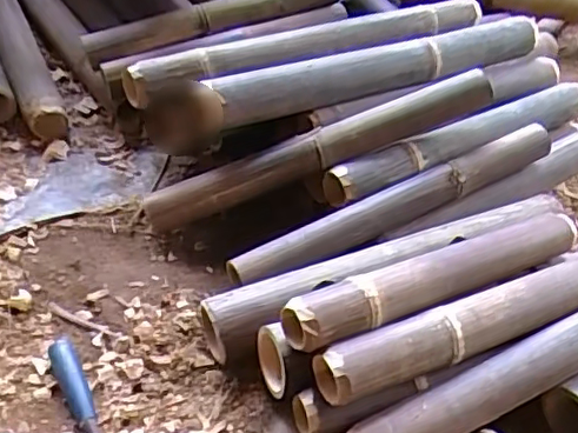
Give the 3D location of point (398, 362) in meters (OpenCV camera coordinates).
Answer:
(0.102, 0.136, 0.614)

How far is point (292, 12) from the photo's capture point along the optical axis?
1.013m

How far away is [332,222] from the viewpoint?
0.814 meters

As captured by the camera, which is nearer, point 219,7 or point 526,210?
point 526,210

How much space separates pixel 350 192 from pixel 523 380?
1.021 ft

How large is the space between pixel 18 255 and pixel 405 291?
1.529 ft

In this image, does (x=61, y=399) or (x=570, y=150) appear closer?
(x=61, y=399)

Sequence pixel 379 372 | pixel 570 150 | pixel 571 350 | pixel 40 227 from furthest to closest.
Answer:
pixel 570 150, pixel 40 227, pixel 571 350, pixel 379 372

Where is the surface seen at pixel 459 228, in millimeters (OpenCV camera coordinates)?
(210, 15, 812)

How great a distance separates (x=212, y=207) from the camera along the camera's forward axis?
832 millimetres

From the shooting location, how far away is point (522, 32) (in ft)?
3.508

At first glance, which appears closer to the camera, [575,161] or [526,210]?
[526,210]

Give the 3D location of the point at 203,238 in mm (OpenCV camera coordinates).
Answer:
(-108, 27, 841)

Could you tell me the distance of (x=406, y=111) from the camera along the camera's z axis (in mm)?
860

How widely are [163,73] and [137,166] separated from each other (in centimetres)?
16.8

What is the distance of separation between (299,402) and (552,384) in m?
0.256

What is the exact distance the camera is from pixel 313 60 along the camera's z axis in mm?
893

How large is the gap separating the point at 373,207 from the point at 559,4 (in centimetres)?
79.3

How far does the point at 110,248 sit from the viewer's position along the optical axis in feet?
2.718

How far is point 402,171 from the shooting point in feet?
2.824

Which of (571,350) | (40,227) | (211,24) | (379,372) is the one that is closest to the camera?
(379,372)

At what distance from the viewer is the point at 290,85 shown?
34.59 inches

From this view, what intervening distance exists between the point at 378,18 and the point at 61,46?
51.4 cm
